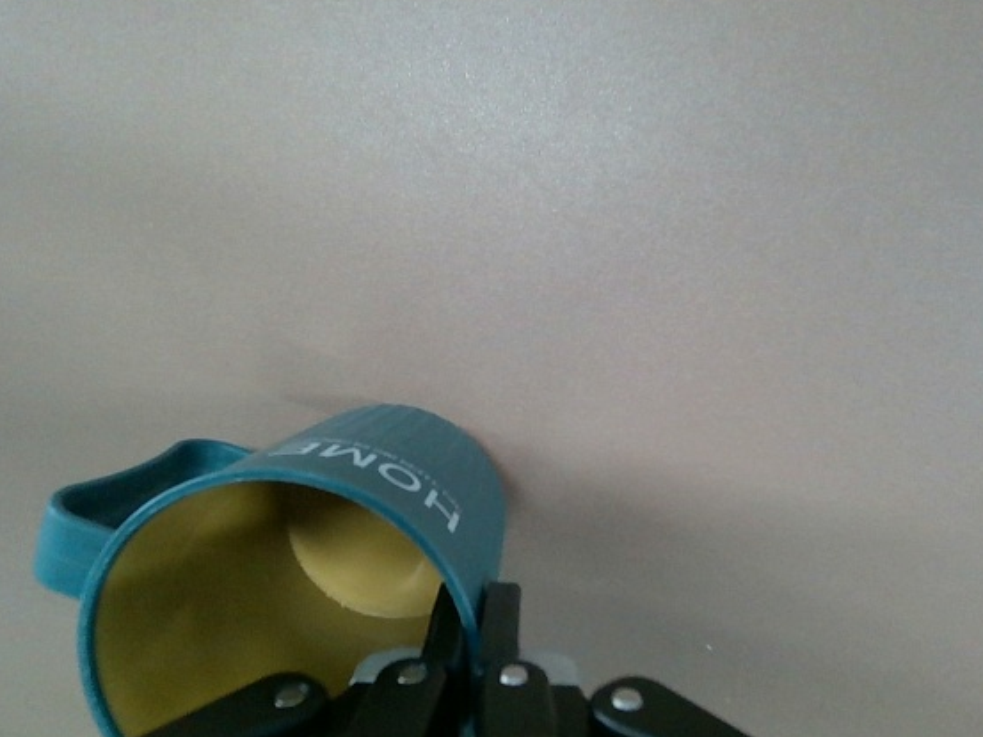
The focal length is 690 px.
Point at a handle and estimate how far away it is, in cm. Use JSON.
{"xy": [84, 514], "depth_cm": 17.9}
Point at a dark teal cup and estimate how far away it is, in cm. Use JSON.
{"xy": [223, 565], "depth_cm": 18.8}
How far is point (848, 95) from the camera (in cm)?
22.2
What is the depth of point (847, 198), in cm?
22.5
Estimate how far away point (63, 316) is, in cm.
24.1
